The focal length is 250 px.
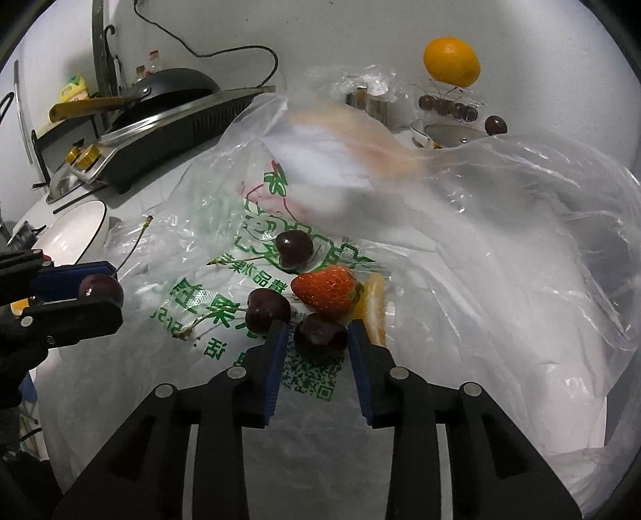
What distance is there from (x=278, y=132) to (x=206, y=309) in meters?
0.12

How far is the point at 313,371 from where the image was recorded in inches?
5.09

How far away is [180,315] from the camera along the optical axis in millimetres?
148

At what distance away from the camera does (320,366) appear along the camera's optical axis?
131 millimetres

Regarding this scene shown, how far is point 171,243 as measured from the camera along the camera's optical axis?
0.536ft

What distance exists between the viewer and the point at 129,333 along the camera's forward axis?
5.29 inches

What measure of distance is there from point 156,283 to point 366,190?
0.16 metres

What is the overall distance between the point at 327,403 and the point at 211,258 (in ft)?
0.40

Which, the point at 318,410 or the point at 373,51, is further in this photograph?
the point at 373,51

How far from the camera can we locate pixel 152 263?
163 mm

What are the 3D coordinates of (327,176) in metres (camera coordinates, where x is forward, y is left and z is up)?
(0.134, -0.006, 0.048)

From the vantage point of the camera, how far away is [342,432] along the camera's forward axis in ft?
0.34

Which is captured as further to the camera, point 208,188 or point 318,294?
point 208,188

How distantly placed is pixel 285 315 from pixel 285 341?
3.1cm

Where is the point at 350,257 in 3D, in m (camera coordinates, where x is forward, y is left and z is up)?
(0.173, -0.023, 0.003)

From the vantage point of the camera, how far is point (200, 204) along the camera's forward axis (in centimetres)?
16.1

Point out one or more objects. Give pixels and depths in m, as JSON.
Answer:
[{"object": "stemmed cherry", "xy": [267, 310], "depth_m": 0.134}, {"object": "strawberry", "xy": [327, 292], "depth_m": 0.135}, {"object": "orange segment", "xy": [371, 308], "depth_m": 0.127}]
